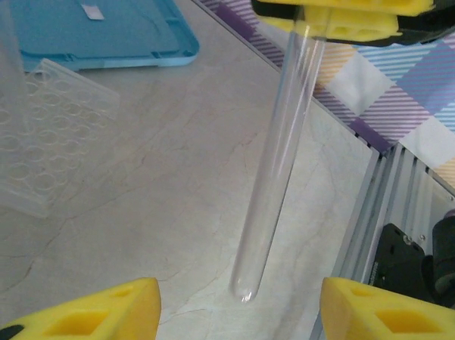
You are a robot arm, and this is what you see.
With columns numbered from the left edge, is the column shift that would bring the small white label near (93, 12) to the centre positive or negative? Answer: positive
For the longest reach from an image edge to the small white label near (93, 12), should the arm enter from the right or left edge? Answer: right
